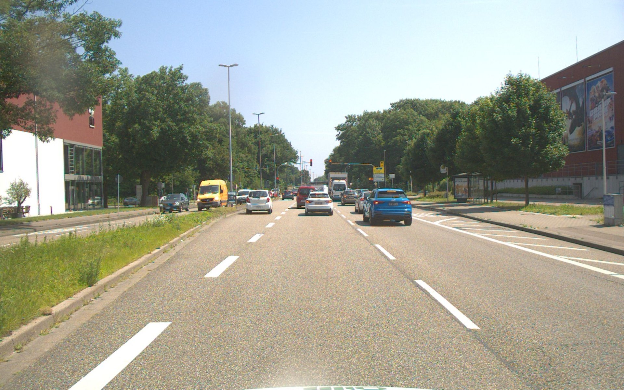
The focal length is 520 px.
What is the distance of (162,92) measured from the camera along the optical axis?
62.5 m

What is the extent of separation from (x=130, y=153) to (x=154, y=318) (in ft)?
189

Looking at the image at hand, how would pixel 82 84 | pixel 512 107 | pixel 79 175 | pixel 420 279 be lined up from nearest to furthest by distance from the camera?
pixel 420 279 < pixel 82 84 < pixel 512 107 < pixel 79 175

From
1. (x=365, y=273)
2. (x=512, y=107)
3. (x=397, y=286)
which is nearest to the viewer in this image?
(x=397, y=286)

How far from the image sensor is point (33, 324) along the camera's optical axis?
5530 millimetres

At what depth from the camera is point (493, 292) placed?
794cm

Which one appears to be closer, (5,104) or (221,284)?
(221,284)

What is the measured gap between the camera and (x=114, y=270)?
29.9ft

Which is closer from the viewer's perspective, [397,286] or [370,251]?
[397,286]

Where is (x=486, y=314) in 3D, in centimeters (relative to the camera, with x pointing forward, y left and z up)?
(653, -211, -145)

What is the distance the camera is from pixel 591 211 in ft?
81.9

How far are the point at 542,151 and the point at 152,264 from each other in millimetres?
27405

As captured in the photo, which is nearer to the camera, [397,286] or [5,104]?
[397,286]

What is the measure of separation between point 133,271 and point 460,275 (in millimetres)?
5998

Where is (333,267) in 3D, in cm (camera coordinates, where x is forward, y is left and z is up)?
(1041, -34, -143)

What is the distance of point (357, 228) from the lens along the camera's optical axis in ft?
66.8

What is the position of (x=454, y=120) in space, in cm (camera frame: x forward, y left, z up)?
(4893, -1283, 636)

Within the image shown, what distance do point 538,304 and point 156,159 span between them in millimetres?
61088

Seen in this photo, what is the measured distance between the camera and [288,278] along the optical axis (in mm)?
9116

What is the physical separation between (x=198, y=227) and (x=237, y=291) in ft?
42.7

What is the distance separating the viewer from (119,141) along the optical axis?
61.1m

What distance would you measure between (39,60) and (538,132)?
27468mm

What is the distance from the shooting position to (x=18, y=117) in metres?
29.6
